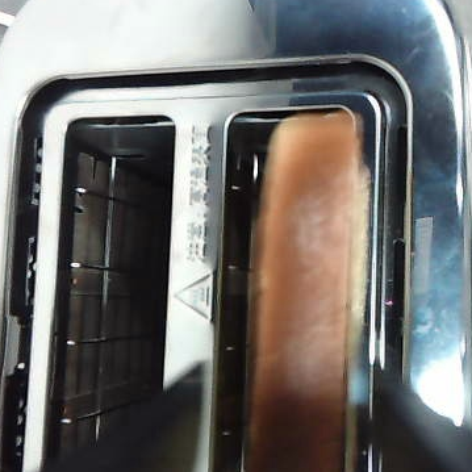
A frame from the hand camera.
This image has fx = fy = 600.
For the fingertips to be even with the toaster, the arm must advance 8.2 cm.
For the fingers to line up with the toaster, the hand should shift 4.2 cm to the left.
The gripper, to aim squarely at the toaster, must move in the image up.
